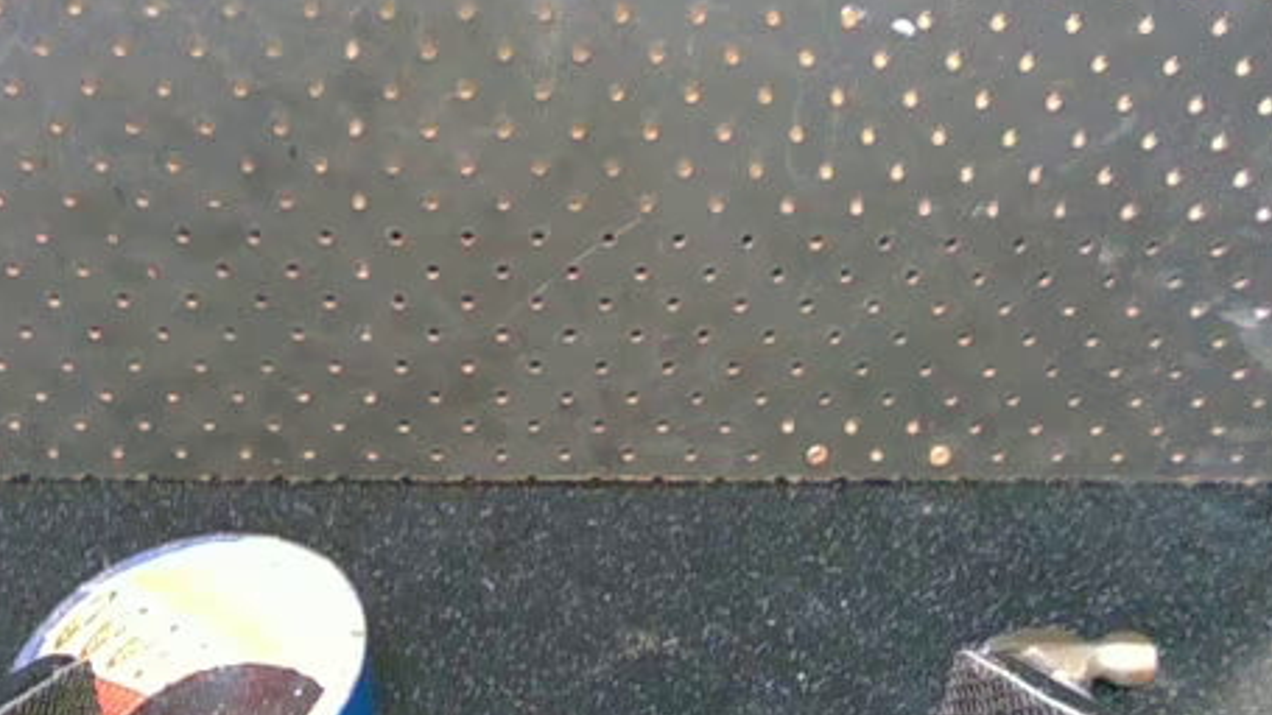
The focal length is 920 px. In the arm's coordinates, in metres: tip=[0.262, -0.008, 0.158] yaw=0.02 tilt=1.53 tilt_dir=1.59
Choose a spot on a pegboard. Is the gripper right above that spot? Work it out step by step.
Pegboard: pixel (529, 185)
Spot straight below the gripper: below the image
Gap right in the image ~ -0.003 m
Gap up in the image ~ 0.245 m
Image right, in the arm's axes = (cos(yaw), sin(yaw)) = (cos(0.02), sin(0.02)) = (1.000, 0.020)
Image up, in the arm's axes = (-sin(yaw), cos(yaw)) = (-0.020, 1.000)
Move = gap right * image right + gap up * image up = -0.003 * (1.000, 0.020) + 0.245 * (-0.020, 1.000) = (-0.008, 0.245) m
Goal = tip + move = (0.262, -0.008) + (-0.008, 0.245) = (0.254, 0.237) m
Length of the move = sqrt((-0.008)**2 + 0.245**2) = 0.245 m
Lined up (within 0.02 m)? 0.245 >= 0.02, so no
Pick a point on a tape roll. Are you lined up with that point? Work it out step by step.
Tape roll: pixel (208, 699)
Spot straight below the gripper: below the image
Gap right in the image ~ -0.096 m
Gap up in the image ~ 0.117 m
Image right, in the arm's axes = (cos(yaw), sin(yaw)) = (cos(0.02), sin(0.02)) = (1.000, 0.020)
Image up, in the arm's axes = (-sin(yaw), cos(yaw)) = (-0.020, 1.000)
Move = gap right * image right + gap up * image up = -0.096 * (1.000, 0.020) + 0.117 * (-0.020, 1.000) = (-0.098, 0.115) m
Goal = tip + move = (0.262, -0.008) + (-0.098, 0.115) = (0.164, 0.107) m
Length of the move = sqrt((-0.098)**2 + 0.115**2) = 0.151 m
Lined up (within 0.02 m)? 0.151 >= 0.02, so no
